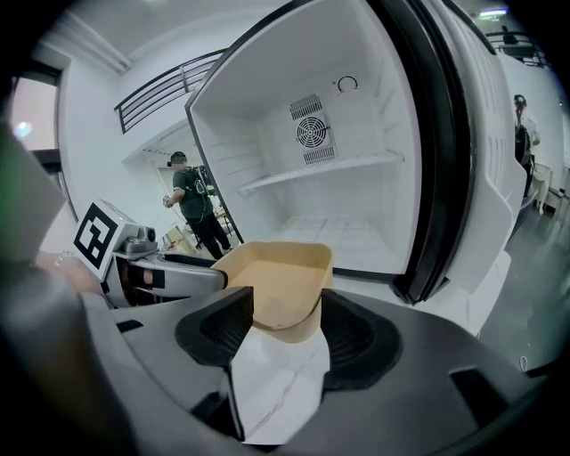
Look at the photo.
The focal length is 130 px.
1. What depth does the camera see the container located at (280,281) at in centimetres? Tell me briefly.
Estimated at 14.6 centimetres.
2. What depth does the camera see pixel (375,291) at in centimetres? Tell me briefly.
Estimated at 21.5 centimetres.
3. What depth does the camera see pixel (330,200) at in centimetres? Tell me briefly.
Estimated at 39.3 centimetres.
4. What depth does the camera see pixel (331,324) at in centimetres? Tell me briefly.
Estimated at 7.5 centimetres.
5. What depth does the camera see pixel (201,262) at in centimetres? Tell me briefly.
Estimated at 18.7 centimetres.
6. What depth does the camera see pixel (185,288) at in centimetres? Tell me briefly.
Estimated at 10.0 centimetres.
7. For this image, is pixel (330,172) less than 30 centimetres away from the camera? Return a boolean.
False
8. Camera distance of pixel (333,185) in centimetres? Answer in a sentence.
It's about 36.9 centimetres away.
